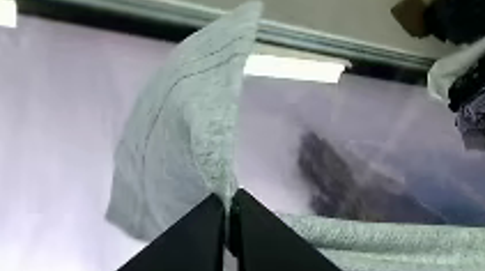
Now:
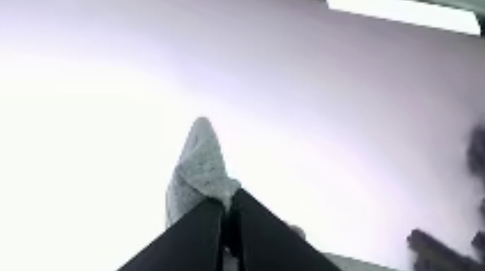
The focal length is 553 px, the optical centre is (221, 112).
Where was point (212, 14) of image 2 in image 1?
[62, 59]
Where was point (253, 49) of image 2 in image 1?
[99, 83]
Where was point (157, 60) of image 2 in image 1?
[15, 96]
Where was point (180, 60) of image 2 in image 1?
[35, 95]
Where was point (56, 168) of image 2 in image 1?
out of view
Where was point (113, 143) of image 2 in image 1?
out of view
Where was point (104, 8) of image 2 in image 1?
out of view
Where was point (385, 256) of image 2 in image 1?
hidden
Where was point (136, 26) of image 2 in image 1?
out of view
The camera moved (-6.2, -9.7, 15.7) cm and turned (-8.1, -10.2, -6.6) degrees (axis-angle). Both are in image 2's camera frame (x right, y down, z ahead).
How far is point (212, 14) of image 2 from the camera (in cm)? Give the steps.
Same point in image 1: (62, 59)
Lens distortion: small
Corrected for the turn = (62, 59) rotated by (8.1, 10.2, 6.6) degrees = (173, -31)
Shift in y = -31 - 14 = -45 px
Pixels from centre = -31 - 112 = -143 px
Depth = (focal length · move down - pixels from centre · move ahead) / shift = (553 · (-9.7) - (-143) · 15.7) / (-45) = (-5364.1 - (-2245.1)) / (-45) = -3119 / (-45) = 69.3 cm
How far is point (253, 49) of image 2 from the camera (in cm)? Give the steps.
Same point in image 1: (99, 83)
Lens distortion: small
Corrected for the turn = (99, 83) rotated by (8.1, 10.2, 6.6) degrees = (207, -3)
Shift in y = -3 - 49 = -52 px
Pixels from centre = -3 - 112 = -115 px
Depth = (focal length · move down - pixels from centre · move ahead) / shift = (553 · (-9.7) - (-115) · 15.7) / (-52) = (-5364.1 - (-1805.5)) / (-52) = -3558.6 / (-52) = 68.4 cm
